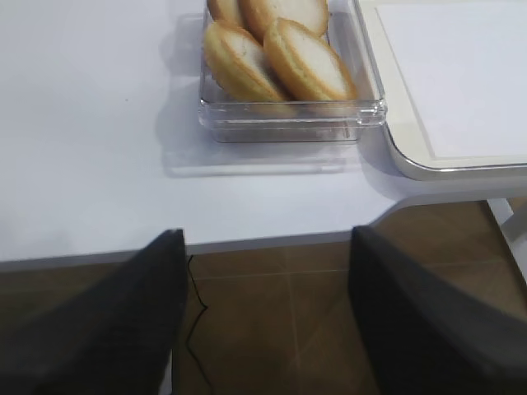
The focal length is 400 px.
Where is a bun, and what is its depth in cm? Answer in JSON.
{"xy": [308, 66], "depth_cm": 28.8}
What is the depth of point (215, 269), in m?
1.169
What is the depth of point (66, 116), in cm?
33.7
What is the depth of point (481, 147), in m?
0.330
